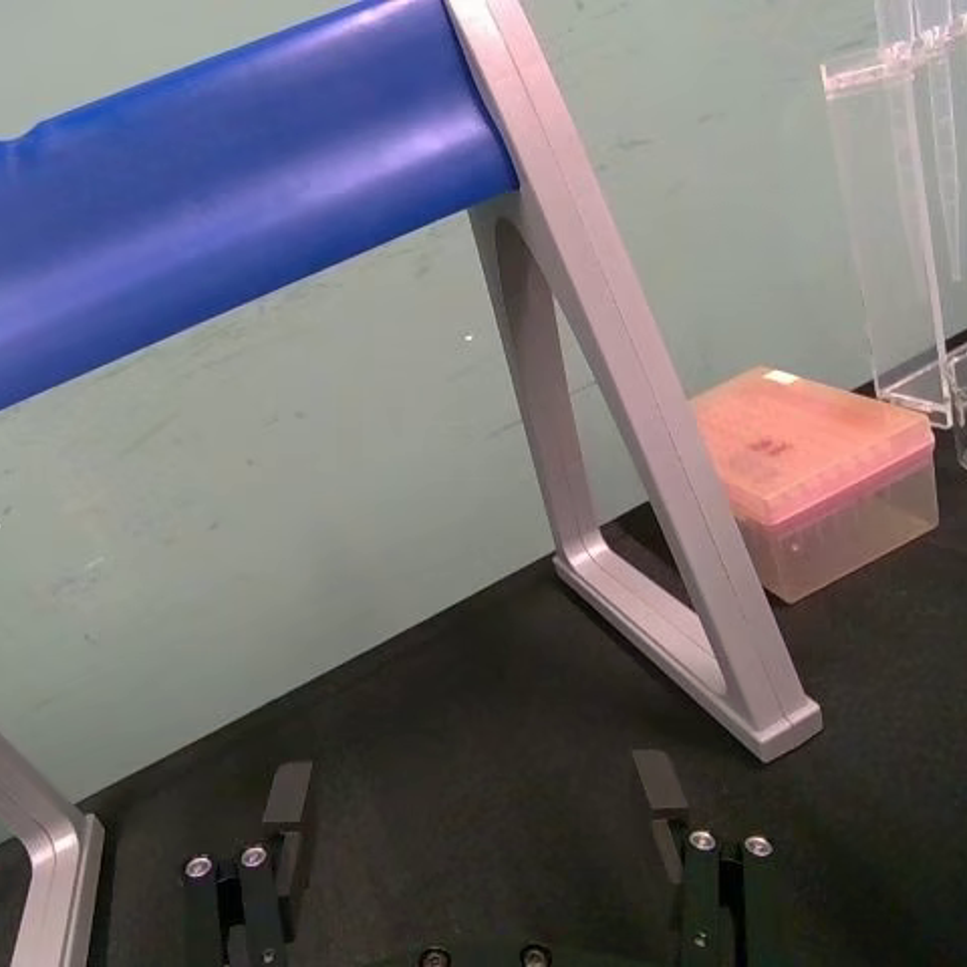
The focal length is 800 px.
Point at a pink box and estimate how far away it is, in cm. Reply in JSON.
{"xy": [810, 474], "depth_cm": 29.6}
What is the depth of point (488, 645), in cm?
38.2
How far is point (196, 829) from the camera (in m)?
0.357
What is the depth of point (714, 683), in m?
0.292
